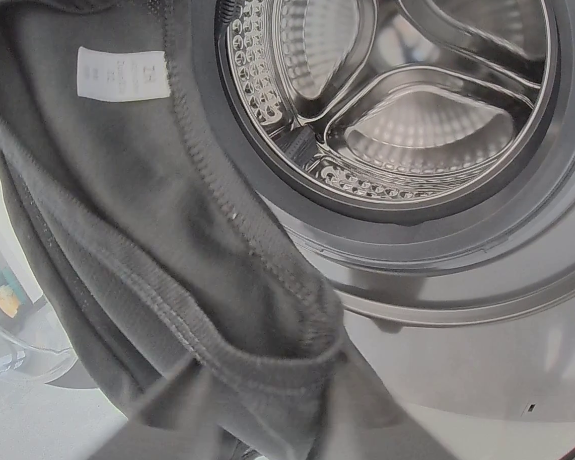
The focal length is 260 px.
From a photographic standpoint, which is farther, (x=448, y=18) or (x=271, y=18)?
(x=271, y=18)

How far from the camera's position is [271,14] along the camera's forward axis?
37.9 cm

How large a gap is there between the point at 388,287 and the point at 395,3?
1.230ft

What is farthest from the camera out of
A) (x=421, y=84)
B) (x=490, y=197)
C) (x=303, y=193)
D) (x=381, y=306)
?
(x=421, y=84)

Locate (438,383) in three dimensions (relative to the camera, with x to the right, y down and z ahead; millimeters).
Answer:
(184, 190, 276)

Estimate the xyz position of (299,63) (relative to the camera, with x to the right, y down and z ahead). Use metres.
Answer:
(0.029, -0.318, 0.441)

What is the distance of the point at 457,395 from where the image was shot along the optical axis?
0.27 metres

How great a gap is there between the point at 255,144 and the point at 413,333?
26.5 centimetres

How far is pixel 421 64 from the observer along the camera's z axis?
32.0cm

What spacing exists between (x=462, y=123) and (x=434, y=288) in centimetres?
29.9

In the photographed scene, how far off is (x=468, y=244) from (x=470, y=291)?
4.8cm

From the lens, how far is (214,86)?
0.799ft

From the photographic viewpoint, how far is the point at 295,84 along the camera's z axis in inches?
18.60

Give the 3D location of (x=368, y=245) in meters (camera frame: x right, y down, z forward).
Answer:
(0.070, 0.014, 0.222)

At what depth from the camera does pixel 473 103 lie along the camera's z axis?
1.053ft

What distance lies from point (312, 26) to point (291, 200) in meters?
0.34

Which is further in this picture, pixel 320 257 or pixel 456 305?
pixel 320 257

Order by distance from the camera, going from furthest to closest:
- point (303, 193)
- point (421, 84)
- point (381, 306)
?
point (421, 84), point (303, 193), point (381, 306)

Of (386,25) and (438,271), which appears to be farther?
(386,25)

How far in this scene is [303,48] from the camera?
0.42 metres

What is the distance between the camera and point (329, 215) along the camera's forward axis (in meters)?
0.27

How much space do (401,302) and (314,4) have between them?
1.534ft

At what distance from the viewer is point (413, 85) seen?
1.152 feet
